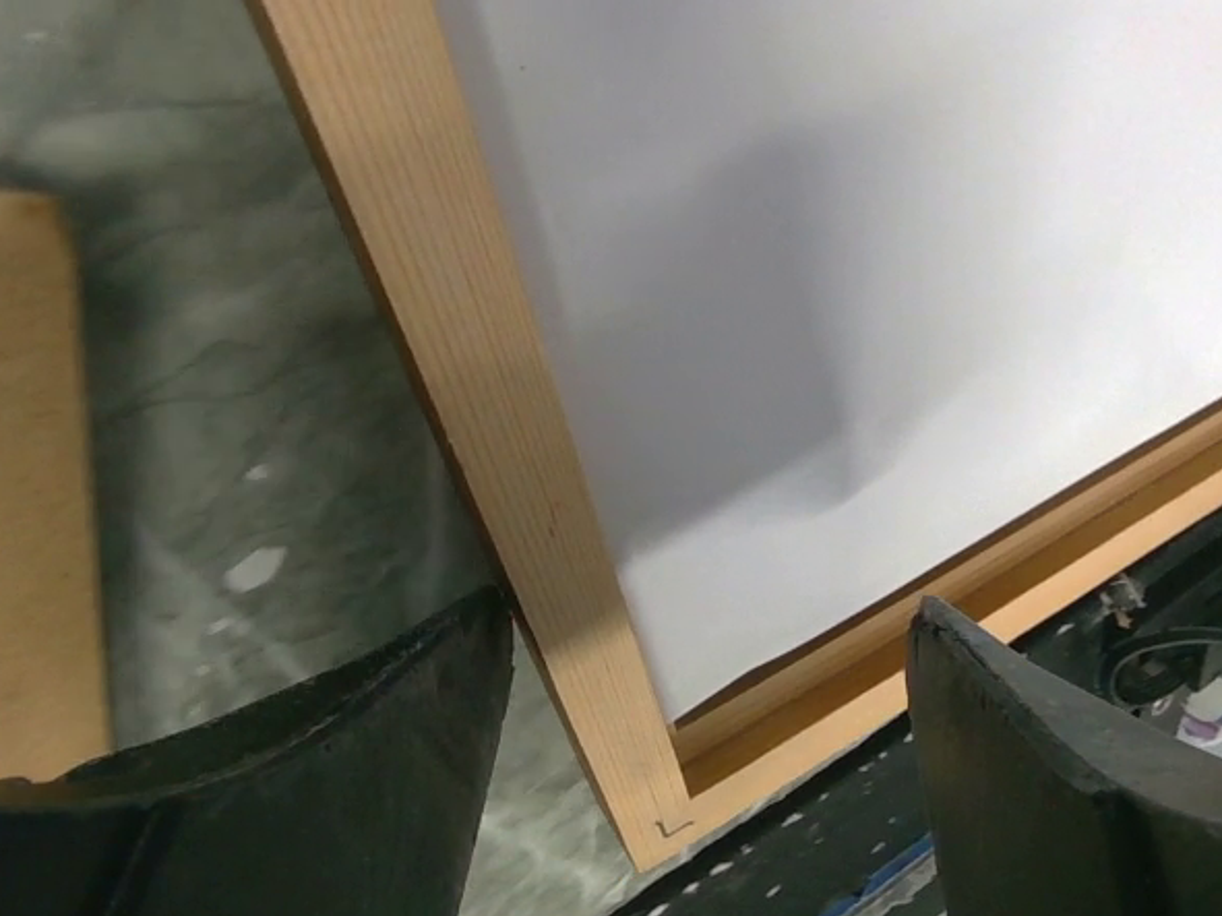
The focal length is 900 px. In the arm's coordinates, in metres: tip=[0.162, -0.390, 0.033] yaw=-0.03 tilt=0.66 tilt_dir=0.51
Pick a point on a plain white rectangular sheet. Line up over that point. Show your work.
Plain white rectangular sheet: pixel (931, 236)
Going straight down, the gripper lands at: (668, 566)
Offset right in the picture ≈ 0.053 m
Offset up in the picture ≈ 0.052 m
Picture right, in the arm's axes = (cos(yaw), sin(yaw)) = (cos(-0.03), sin(-0.03)) = (1.000, -0.030)
Picture up, in the arm's axes = (-sin(yaw), cos(yaw)) = (0.030, 1.000)
Move = offset right * picture right + offset up * picture up = 0.053 * (1.000, -0.030) + 0.052 * (0.030, 1.000) = (0.055, 0.050) m
New position = tip + move = (0.162, -0.390) + (0.055, 0.050) = (0.217, -0.340) m
Distance to move = sqrt(0.055^2 + 0.050^2) = 0.074 m
Lined up to begin with (within 0.02 m)? 0.074 >= 0.02, so no
